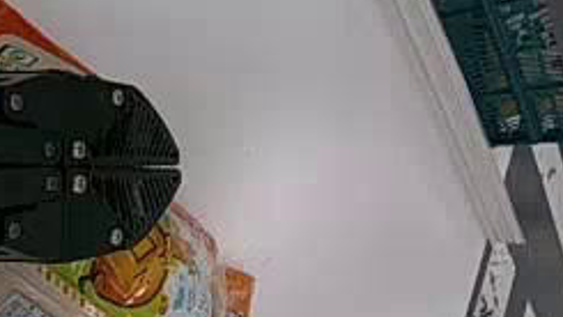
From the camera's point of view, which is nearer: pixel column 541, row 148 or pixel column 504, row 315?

pixel column 504, row 315

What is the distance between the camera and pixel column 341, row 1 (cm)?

41.3 centimeters

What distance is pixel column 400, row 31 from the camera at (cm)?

47.2 centimeters

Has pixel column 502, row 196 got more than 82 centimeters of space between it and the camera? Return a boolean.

false

